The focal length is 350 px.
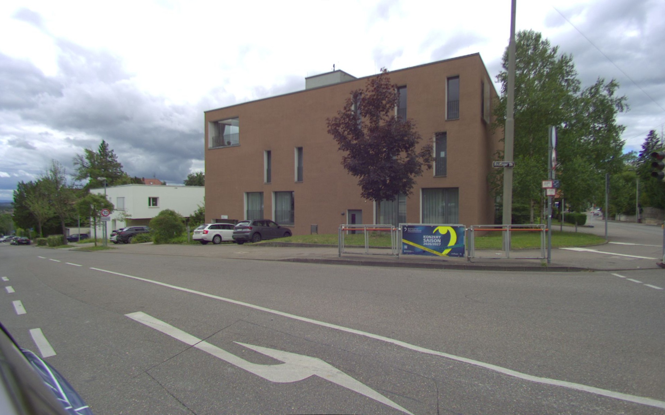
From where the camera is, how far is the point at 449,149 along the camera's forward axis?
65.5 ft

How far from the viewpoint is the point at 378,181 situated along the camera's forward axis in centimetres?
1555

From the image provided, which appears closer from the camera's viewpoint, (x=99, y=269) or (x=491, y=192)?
(x=99, y=269)

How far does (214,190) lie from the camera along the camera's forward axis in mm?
30823

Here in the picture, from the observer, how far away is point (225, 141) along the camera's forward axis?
1198 inches

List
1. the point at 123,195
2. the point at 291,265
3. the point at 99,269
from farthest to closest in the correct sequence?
the point at 123,195 > the point at 99,269 > the point at 291,265

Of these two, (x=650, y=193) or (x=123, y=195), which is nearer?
(x=123, y=195)

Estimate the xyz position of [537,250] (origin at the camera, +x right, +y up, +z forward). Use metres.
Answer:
(7.50, -1.54, 12.35)

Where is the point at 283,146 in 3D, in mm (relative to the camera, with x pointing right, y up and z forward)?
(-3388, 4480, 26578)

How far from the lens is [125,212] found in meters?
49.7

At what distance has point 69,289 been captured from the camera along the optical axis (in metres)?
8.09

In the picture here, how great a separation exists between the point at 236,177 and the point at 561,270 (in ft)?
81.8

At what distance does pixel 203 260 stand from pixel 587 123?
70.9 feet

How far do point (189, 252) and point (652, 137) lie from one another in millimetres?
104259

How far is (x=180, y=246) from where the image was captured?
2575cm

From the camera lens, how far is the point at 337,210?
24.1 meters

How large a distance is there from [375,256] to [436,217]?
35.0 ft

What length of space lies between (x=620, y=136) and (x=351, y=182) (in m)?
15.5

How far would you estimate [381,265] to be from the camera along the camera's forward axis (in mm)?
10366

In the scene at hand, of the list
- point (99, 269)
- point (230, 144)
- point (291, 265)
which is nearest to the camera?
point (291, 265)

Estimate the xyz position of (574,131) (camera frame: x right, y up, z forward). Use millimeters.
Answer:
(13596, 3996, 19023)

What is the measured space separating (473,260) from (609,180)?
15280mm

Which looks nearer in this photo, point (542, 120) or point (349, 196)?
point (542, 120)
